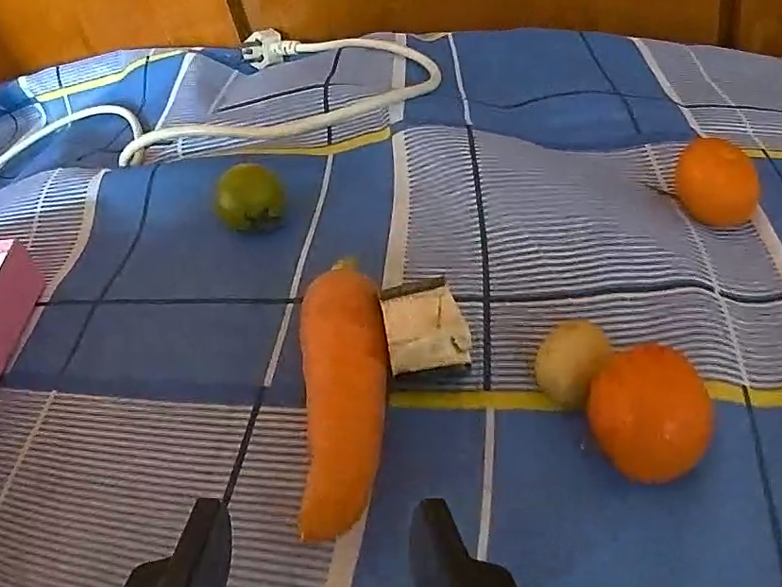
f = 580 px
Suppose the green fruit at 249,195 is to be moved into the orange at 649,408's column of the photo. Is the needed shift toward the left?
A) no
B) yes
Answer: A)
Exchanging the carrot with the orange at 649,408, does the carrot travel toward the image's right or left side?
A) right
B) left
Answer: A)
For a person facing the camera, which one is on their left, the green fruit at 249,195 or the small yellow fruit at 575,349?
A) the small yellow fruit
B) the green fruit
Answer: A)
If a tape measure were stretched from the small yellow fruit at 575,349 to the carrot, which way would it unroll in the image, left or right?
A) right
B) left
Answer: B)
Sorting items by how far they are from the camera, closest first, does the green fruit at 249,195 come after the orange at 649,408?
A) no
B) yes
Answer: B)
